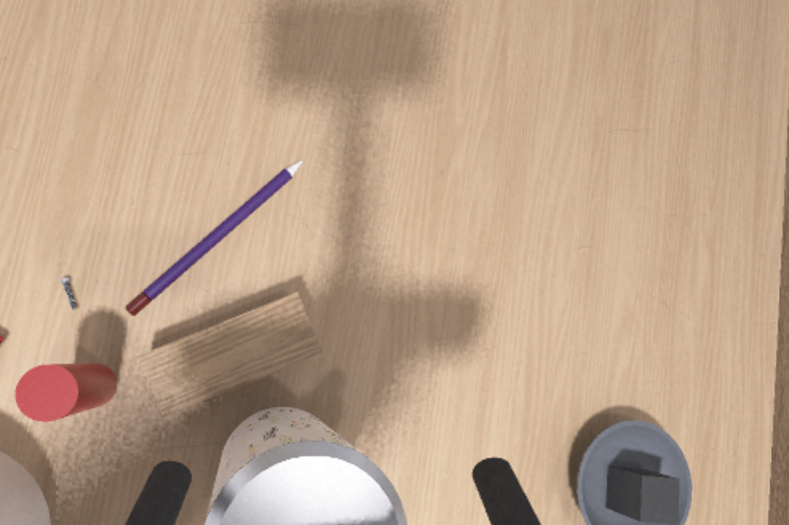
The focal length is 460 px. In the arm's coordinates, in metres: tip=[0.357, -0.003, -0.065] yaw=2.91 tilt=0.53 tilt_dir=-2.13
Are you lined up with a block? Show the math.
Block: pixel (229, 355)
Going straight down, the gripper lands at: (330, 470)
Offset right in the image ≈ -0.033 m
Offset up in the image ≈ 0.037 m
Image right, in the arm's axes = (cos(yaw), sin(yaw)) = (cos(2.91), sin(2.91)) = (-0.973, 0.230)
Image up, in the arm's axes = (-sin(yaw), cos(yaw)) = (-0.230, -0.973)
Move = offset right × image right + offset up × image up = -0.033 × (-0.973, 0.230) + 0.037 × (-0.230, -0.973) = (0.024, -0.044) m
Goal = tip + move = (0.357, -0.003) + (0.024, -0.044) = (0.381, -0.047) m
Length of the move = √(0.024² + (-0.044)²) = 0.050 m
Lined up (within 0.02 m)? 0.050 ≥ 0.02, so no
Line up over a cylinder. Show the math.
Cylinder: pixel (64, 390)
Going straight down, the gripper lands at: (330, 470)
Offset right in the image ≈ -0.098 m
Offset up in the image ≈ 0.023 m
Image right, in the arm's axes = (cos(yaw), sin(yaw)) = (cos(2.91), sin(2.91)) = (-0.973, 0.230)
Image up, in the arm's axes = (-sin(yaw), cos(yaw)) = (-0.230, -0.973)
Move = offset right × image right + offset up × image up = -0.098 × (-0.973, 0.230) + 0.023 × (-0.230, -0.973) = (0.090, -0.045) m
Goal = tip + move = (0.357, -0.003) + (0.090, -0.045) = (0.447, -0.048) m
Length of the move = √(0.090² + (-0.045)²) = 0.101 m
Lined up before the move (within 0.02 m)? 0.101 ≥ 0.02, so no
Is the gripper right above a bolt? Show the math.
Bolt: pixel (69, 292)
Going straight down, the gripper lands at: (330, 470)
Offset right in the image ≈ -0.116 m
Offset up in the image ≈ 0.071 m
Image right, in the arm's axes = (cos(yaw), sin(yaw)) = (cos(2.91), sin(2.91)) = (-0.973, 0.230)
Image up, in the arm's axes = (-sin(yaw), cos(yaw)) = (-0.230, -0.973)
Move = offset right × image right + offset up × image up = -0.116 × (-0.973, 0.230) + 0.071 × (-0.230, -0.973) = (0.097, -0.096) m
Goal = tip + move = (0.357, -0.003) + (0.097, -0.096) = (0.454, -0.099) m
Length of the move = √(0.097² + (-0.096)²) = 0.136 m
Lined up (within 0.02 m)? 0.136 ≥ 0.02, so no
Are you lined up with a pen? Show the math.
Pen: pixel (210, 240)
Going straight down, the gripper lands at: (330, 470)
Offset right in the image ≈ -0.045 m
Offset up in the image ≈ 0.101 m
Image right, in the arm's axes = (cos(yaw), sin(yaw)) = (cos(2.91), sin(2.91)) = (-0.973, 0.230)
Image up, in the arm's axes = (-sin(yaw), cos(yaw)) = (-0.230, -0.973)
Move = offset right × image right + offset up × image up = -0.045 × (-0.973, 0.230) + 0.101 × (-0.230, -0.973) = (0.021, -0.109) m
Goal = tip + move = (0.357, -0.003) + (0.021, -0.109) = (0.378, -0.112) m
Length of the move = √(0.021² + (-0.109)²) = 0.111 m
Lined up (within 0.02 m)? 0.111 ≥ 0.02, so no
